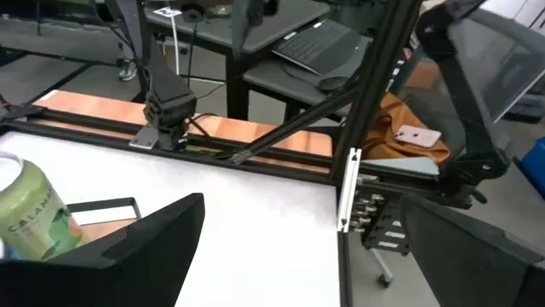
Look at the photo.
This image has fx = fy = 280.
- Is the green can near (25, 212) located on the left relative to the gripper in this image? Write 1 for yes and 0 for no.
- 1
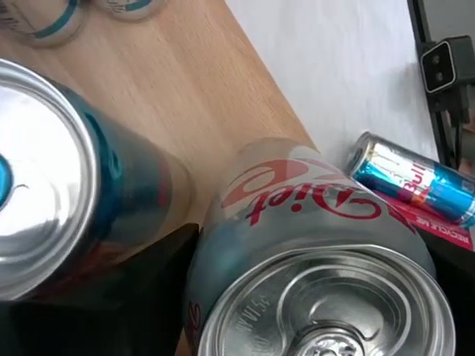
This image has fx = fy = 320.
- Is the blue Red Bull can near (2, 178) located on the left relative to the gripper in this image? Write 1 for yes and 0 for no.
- 1
